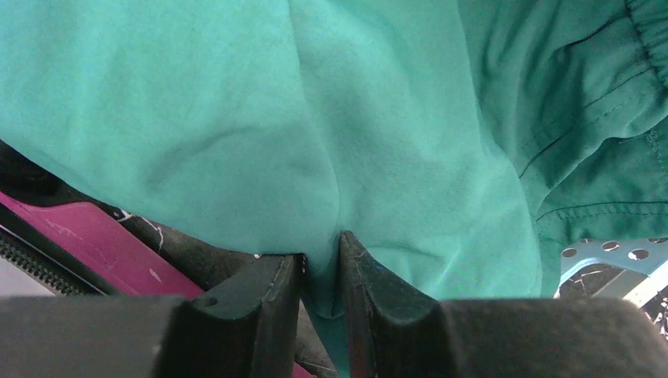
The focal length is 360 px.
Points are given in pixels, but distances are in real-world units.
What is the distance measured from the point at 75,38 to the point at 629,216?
0.244 metres

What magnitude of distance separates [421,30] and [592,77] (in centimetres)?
8.4

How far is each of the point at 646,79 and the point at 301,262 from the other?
157 millimetres

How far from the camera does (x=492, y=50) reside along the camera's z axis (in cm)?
16.4

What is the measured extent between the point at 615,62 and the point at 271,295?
0.551 feet

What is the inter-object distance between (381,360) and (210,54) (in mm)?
83

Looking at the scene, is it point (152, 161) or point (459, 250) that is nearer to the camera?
point (152, 161)

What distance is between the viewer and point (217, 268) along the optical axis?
0.222m

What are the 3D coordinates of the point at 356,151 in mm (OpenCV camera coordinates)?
(8, -13, 125)

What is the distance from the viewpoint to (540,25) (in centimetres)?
15.7

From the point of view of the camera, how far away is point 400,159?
13.0 cm

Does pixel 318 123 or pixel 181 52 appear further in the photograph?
pixel 318 123

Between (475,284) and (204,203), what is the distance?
0.435 feet

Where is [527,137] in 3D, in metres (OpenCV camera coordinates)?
(0.100, -0.026, 0.188)

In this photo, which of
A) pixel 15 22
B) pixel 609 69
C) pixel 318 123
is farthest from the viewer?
pixel 609 69

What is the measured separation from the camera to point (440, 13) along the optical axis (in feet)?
0.447

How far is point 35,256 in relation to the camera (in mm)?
110

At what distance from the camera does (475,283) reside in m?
0.174

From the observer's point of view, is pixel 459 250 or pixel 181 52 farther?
pixel 459 250

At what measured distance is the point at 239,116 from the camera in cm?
10.1

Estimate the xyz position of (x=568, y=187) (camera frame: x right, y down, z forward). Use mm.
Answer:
(130, -1, 200)

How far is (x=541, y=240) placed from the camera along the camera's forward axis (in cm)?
22.3

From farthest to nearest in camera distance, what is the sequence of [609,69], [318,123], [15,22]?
[609,69] → [318,123] → [15,22]
